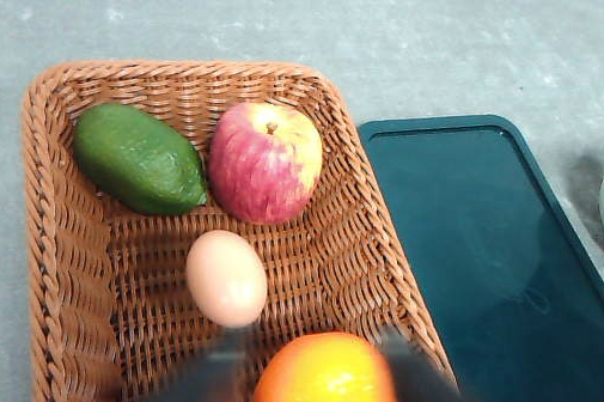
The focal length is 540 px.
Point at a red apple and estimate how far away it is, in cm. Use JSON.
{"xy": [263, 168], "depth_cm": 31.2}
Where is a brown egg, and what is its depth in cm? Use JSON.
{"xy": [226, 279], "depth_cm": 29.8}
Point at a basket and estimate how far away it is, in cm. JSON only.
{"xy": [117, 323], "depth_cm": 30.9}
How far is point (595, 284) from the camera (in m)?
0.422
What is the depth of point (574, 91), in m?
0.561
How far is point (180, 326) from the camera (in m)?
0.318
